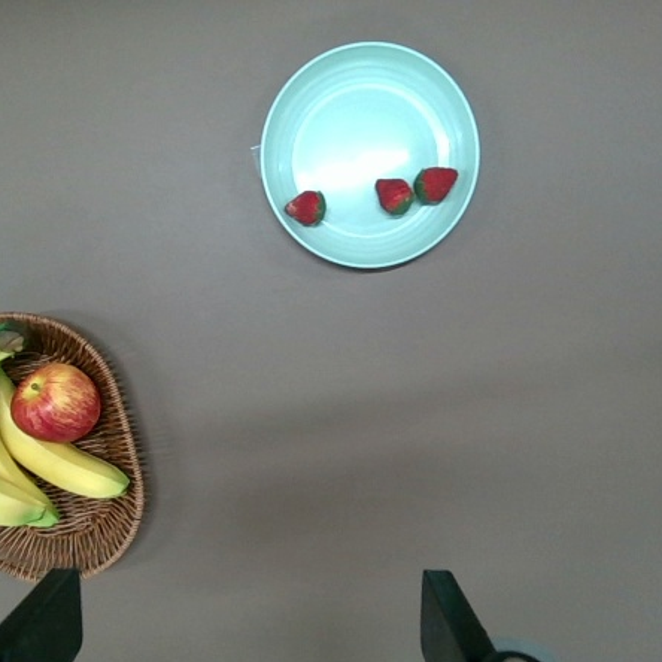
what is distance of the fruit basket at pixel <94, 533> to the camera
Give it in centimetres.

59.2 cm

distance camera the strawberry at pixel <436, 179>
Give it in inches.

20.3 in

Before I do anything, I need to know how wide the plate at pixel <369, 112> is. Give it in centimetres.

19.8 cm

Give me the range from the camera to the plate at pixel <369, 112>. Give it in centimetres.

53.1 cm

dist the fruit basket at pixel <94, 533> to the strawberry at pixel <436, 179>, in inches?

18.9 in

